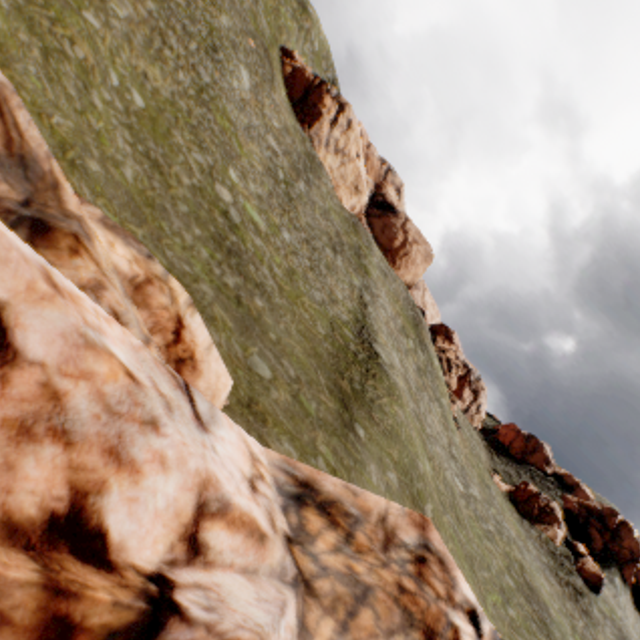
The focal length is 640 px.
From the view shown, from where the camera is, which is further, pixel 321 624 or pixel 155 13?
pixel 155 13

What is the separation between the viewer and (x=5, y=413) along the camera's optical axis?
4.28 m

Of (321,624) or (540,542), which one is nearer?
(321,624)

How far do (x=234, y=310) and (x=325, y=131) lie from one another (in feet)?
135

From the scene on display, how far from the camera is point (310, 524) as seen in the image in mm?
7256

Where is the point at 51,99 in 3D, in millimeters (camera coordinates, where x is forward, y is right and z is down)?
(24855, -8936, -7292)

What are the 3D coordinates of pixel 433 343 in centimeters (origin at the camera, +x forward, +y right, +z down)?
(6140, 1123, 250)

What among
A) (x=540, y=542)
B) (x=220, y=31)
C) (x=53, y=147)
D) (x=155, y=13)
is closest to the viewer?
(x=53, y=147)

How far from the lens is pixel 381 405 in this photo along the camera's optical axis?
33.8 metres

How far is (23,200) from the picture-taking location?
14.1 metres

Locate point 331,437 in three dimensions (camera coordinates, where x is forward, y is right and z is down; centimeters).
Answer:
(2604, 57, 492)

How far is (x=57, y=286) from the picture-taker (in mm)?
4683

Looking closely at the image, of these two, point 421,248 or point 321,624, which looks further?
point 421,248

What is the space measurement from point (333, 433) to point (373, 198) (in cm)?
4648

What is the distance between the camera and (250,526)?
230 inches

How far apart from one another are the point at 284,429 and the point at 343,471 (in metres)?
3.13

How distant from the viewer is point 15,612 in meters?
3.91

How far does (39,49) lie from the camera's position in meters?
25.8

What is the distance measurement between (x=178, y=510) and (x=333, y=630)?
2.18 m

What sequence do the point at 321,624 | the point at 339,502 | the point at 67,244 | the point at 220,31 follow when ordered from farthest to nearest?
the point at 220,31, the point at 67,244, the point at 339,502, the point at 321,624

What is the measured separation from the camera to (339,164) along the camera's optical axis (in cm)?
6544

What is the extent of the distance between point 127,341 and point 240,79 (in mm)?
46509

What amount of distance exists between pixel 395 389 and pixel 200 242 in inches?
558
